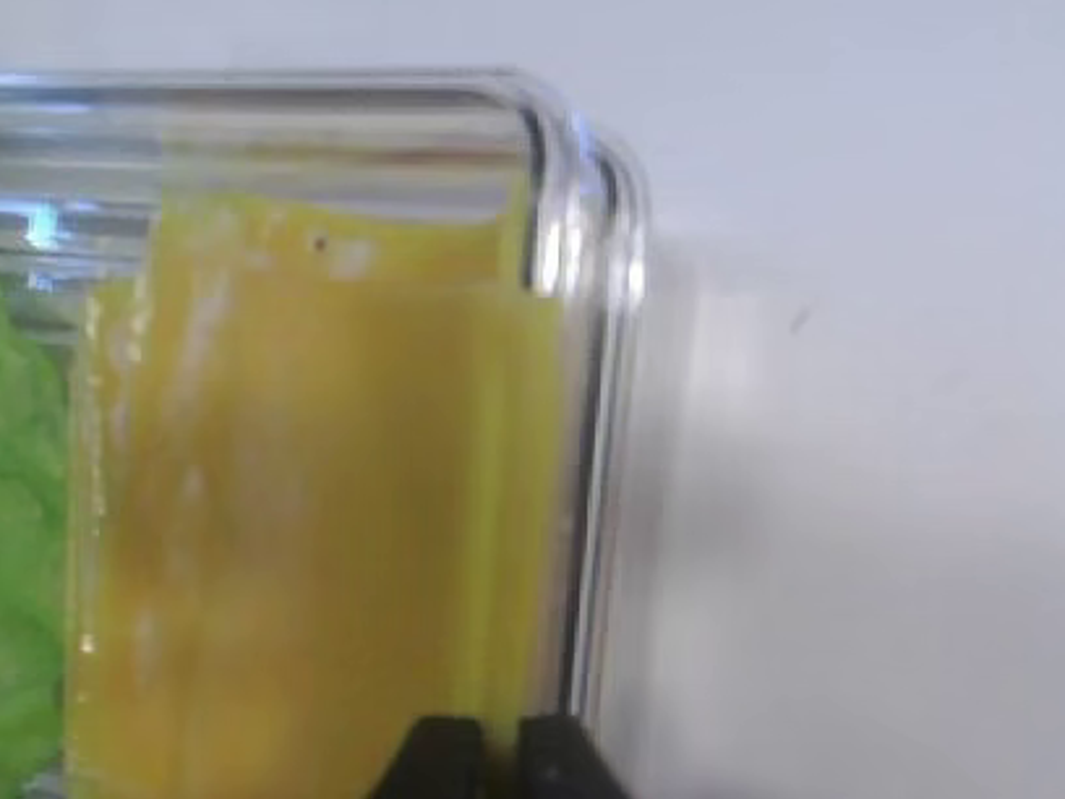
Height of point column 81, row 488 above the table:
3.2 centimetres
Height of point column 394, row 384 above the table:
5.1 centimetres
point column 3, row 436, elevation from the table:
2.9 centimetres
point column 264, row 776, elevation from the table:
4.1 centimetres
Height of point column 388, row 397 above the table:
5.1 centimetres
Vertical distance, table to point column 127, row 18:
0.0 centimetres
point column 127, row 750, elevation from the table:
3.6 centimetres
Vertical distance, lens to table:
18.7 centimetres
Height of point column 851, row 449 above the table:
0.0 centimetres
